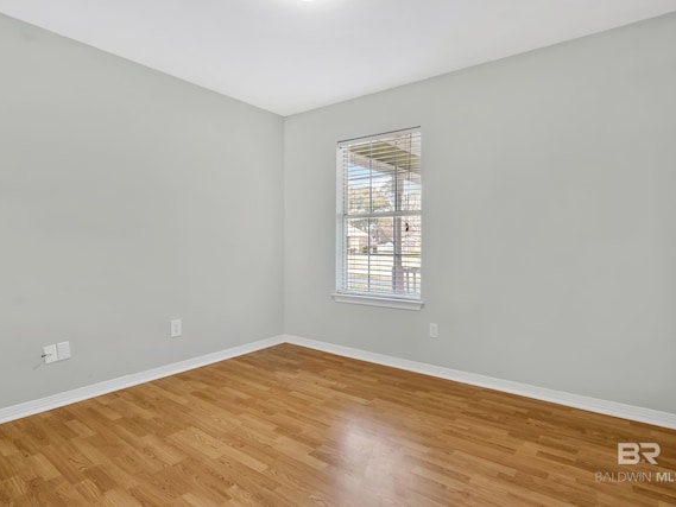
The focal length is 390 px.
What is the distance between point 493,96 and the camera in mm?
2918

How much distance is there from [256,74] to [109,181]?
4.66ft

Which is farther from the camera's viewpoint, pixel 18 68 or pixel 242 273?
pixel 242 273

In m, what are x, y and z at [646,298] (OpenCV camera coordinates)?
(1.91, 0.28, 2.40)

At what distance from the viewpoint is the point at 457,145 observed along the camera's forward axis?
309cm

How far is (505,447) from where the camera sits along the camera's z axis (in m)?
2.10

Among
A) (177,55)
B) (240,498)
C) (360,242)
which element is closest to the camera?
(240,498)

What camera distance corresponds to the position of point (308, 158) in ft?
13.3

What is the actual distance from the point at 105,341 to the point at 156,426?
0.91m

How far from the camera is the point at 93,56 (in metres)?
2.74

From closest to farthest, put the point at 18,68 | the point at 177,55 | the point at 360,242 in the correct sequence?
the point at 18,68 < the point at 177,55 < the point at 360,242

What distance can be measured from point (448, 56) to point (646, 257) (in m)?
1.89

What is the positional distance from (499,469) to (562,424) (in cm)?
75

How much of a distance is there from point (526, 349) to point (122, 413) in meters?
2.80

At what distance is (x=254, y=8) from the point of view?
2283 millimetres

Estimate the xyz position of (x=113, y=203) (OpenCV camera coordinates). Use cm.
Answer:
(-167, -37, 286)

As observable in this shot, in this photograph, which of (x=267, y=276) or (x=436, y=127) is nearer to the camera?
(x=436, y=127)

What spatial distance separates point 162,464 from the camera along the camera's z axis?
75.8 inches

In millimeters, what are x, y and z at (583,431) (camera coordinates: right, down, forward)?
(1439, 1043, 2269)

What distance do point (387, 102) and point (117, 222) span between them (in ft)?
8.07

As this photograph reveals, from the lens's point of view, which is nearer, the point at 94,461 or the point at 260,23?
the point at 94,461

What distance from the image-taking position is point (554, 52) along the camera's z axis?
8.76 ft

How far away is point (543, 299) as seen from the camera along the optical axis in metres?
2.74
